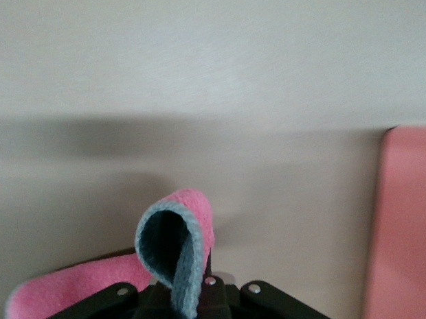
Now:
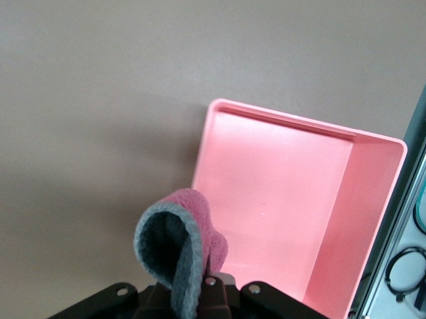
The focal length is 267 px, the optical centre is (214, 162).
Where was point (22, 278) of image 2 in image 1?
out of view
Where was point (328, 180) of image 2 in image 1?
out of view
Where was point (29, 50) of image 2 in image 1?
[38, 113]
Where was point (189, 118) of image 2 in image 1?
[349, 156]
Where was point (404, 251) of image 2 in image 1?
out of view
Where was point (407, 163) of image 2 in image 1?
out of view
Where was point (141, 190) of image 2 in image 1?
[288, 291]
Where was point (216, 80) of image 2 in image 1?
[384, 81]
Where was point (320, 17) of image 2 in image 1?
out of view
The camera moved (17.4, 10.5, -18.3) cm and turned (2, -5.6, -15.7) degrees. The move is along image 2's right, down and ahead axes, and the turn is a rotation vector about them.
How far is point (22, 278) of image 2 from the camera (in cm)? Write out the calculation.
Match in image 1: out of view, so can't triangulate
Depth ≈ 44.9 cm
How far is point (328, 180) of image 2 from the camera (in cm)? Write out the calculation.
Match in image 1: out of view, so can't triangulate
Depth ≈ 42.5 cm
